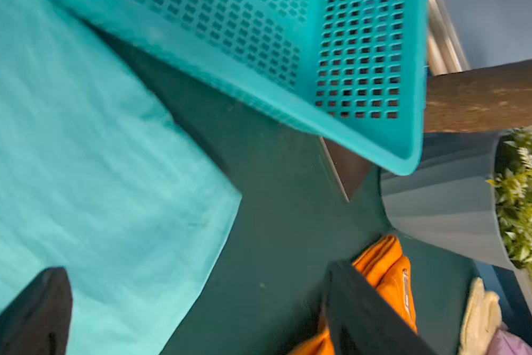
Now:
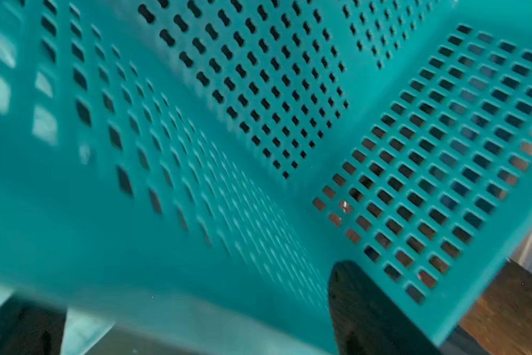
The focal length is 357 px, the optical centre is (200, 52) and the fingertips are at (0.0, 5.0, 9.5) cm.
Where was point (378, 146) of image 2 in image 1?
[328, 60]
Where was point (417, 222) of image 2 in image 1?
[371, 81]
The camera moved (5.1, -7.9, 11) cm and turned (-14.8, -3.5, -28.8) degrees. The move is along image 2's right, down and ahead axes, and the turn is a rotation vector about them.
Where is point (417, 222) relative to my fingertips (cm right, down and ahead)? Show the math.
Match in image 1: (371, 81)
Lens distortion: small
Corrected for the turn = (371, 81) rotated by (14.8, 3.5, 28.8) degrees = (381, 77)
Parallax in y = 77 − 222 = -145 px
Pixels from centre = 77 − 52 = 25 px
Depth = (focal length × move down − pixels from centre × move ahead) / parallax = (357 × (-7.9) − 25 × 11) / (-145) = (-2820.3 − 275) / (-145) = -3095.3 / (-145) = 21.3 cm
Right of the camera ≈ 12.9 cm
Down from the camera ≈ 9.6 cm
From the fingertips = (right, down, depth) − fingertips = (12.9, 9.6, 21.3) − (0.0, 5.0, 9.5) = (12.9, 4.6, 11.8) cm
Would the fingertips close on that exact spot? no
